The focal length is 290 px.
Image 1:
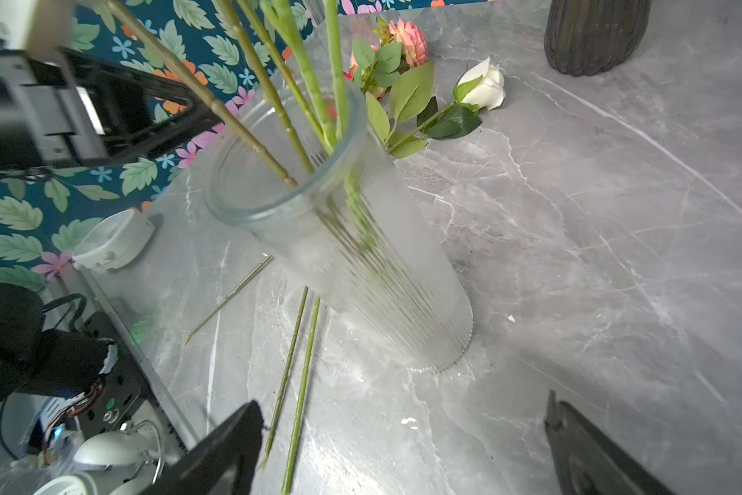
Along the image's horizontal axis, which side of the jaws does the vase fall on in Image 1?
right
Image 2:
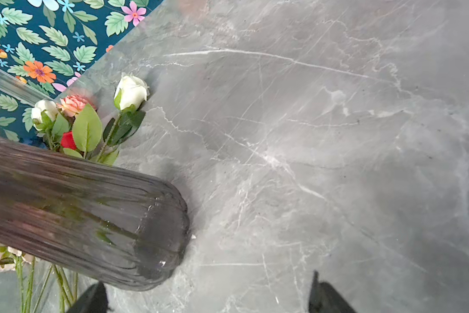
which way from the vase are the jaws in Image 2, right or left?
right
